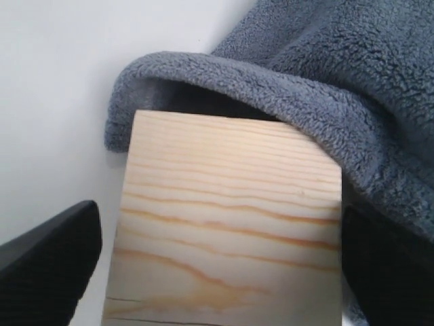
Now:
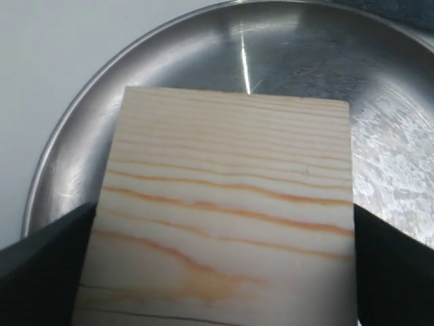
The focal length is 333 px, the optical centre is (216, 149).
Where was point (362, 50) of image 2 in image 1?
out of view
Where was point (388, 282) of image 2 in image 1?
on the gripper
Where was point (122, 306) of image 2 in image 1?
moved
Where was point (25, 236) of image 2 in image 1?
on the gripper
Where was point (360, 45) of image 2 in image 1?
out of view
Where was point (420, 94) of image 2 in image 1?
out of view
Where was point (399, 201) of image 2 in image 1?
out of view
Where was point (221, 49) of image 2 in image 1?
out of view
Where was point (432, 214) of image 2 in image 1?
out of view
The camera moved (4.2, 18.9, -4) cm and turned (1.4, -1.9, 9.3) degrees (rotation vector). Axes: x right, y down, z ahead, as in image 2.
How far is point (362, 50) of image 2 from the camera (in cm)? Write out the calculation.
Same point in image 1: out of view, so can't triangulate
Depth by eye ≈ 20.2 cm
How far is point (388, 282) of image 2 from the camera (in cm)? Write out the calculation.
Same point in image 1: it moves with the camera, so can't triangulate
Depth by eye ≈ 9.6 cm
